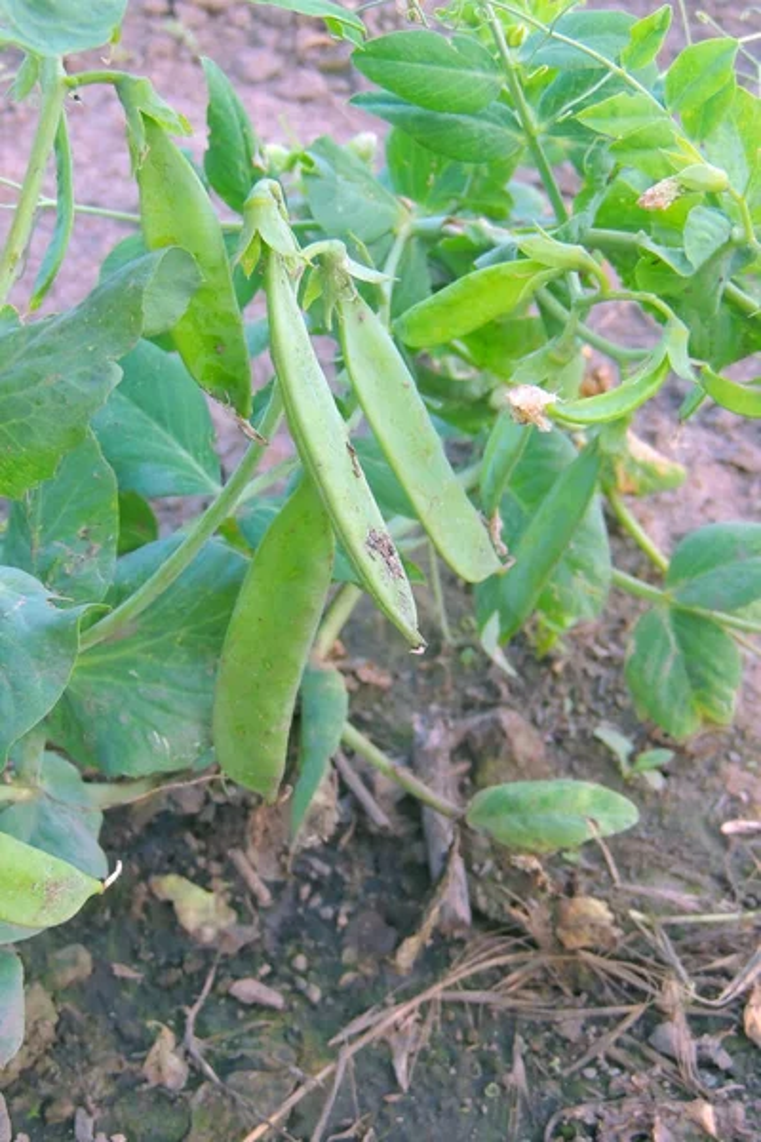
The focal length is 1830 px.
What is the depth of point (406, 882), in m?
0.395
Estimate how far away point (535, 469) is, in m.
0.408
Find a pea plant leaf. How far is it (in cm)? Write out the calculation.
Position in the image: (153, 670)
Endpoints: (103, 771), (215, 543)
Size in the image = √((215 − 103)² + (771 − 543)²) = 254 px
Real size ≈ 4.9 cm
Distance from the camera = focal length × real size / size in the image = 1830 × 4.9 / 254 = 35.3 cm
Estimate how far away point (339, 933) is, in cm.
38.5
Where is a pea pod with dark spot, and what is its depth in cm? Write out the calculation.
Position in the image: (333, 455)
Endpoints: (269, 250), (413, 646)
Size in the image = √((413 − 269)² + (646 − 250)²) = 421 px
Real size ≈ 6.6 cm
Distance from the camera = focal length × real size / size in the image = 1830 × 6.6 / 421 = 28.7 cm
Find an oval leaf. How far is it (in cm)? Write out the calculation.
Position in the image: (550, 813)
Endpoints: (467, 815), (638, 813)
Size in the image = √((638 − 467)² + (815 − 813)²) = 171 px
Real size ≈ 3.5 cm
Distance from the camera = focal length × real size / size in the image = 1830 × 3.5 / 171 = 37.5 cm
